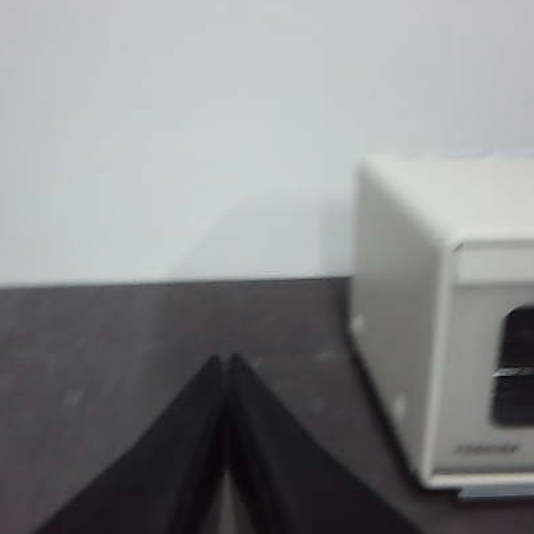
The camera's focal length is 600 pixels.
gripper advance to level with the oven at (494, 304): 210 mm
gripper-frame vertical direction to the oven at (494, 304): Down
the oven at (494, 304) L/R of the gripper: Right
